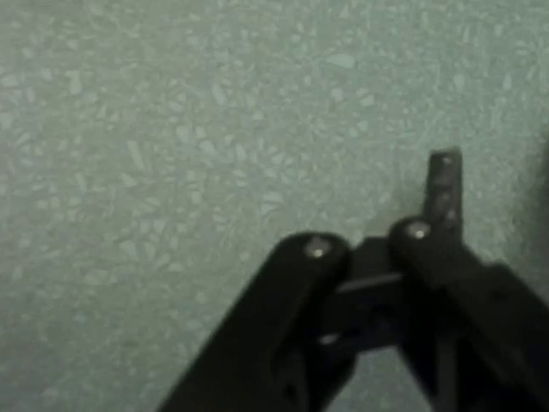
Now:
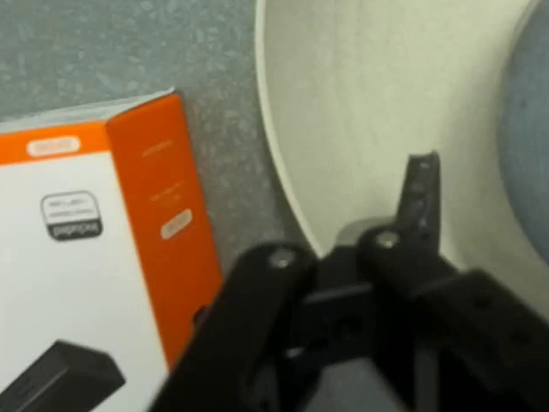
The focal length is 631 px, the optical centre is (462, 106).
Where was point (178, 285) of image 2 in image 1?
out of view
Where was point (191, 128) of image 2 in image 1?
out of view
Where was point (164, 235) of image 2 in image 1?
out of view
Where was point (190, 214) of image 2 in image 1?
out of view
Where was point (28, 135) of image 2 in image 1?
out of view
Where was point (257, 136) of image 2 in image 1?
out of view
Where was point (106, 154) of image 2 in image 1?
out of view
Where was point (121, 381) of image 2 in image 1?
out of view
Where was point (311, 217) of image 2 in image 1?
out of view
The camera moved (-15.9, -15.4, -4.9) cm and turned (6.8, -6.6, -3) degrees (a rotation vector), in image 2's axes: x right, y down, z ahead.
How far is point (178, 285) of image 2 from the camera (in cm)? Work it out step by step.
Same point in image 1: out of view, so can't triangulate
Depth ≈ 22.0 cm
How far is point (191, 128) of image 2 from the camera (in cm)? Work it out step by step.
Same point in image 1: out of view, so can't triangulate
Depth ≈ 23.4 cm
